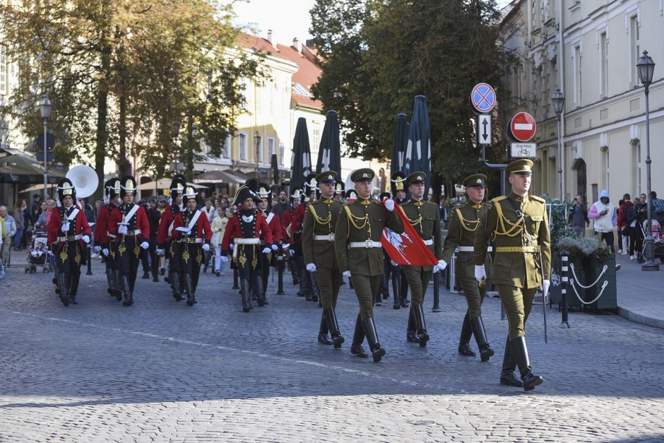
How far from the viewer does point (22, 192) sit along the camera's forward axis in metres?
43.1

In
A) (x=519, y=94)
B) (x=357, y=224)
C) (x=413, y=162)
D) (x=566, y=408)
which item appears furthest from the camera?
(x=519, y=94)

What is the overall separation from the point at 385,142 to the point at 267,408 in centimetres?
4042

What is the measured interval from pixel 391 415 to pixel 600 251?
8.96 m

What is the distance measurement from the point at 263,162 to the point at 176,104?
4238 centimetres

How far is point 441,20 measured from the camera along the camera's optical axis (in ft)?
137

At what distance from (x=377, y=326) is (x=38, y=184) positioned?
95.6 ft

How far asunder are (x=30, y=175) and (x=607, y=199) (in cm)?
2066

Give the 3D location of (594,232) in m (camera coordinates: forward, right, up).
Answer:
(32.94, 8.05, -0.35)

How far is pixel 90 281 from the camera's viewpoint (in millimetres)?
22500

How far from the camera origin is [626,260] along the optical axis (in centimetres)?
2914

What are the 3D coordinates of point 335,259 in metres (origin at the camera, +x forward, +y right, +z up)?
(12.13, 0.04, -0.43)

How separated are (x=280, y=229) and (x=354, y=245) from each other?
24.4 ft

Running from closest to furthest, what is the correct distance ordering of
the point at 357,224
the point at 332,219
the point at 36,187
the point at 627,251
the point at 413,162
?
the point at 357,224
the point at 332,219
the point at 413,162
the point at 627,251
the point at 36,187

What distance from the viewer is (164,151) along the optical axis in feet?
120

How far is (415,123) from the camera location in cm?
1936

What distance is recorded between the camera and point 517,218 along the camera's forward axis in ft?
29.8

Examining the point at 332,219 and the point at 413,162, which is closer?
the point at 332,219

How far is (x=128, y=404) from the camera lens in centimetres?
833

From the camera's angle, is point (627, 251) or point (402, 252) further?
point (627, 251)

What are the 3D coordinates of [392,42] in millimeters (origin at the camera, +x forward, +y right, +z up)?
(43688, 2457, 7269)

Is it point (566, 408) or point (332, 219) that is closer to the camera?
point (566, 408)

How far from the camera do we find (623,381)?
9406 mm
